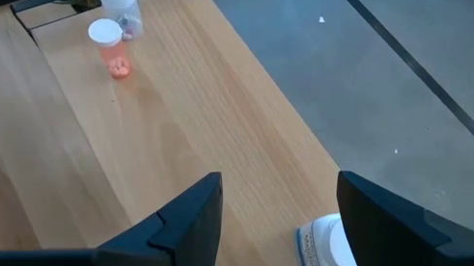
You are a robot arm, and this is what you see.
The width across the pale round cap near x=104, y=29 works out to 2.7 cm.
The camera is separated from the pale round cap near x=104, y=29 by 27.1 cm.
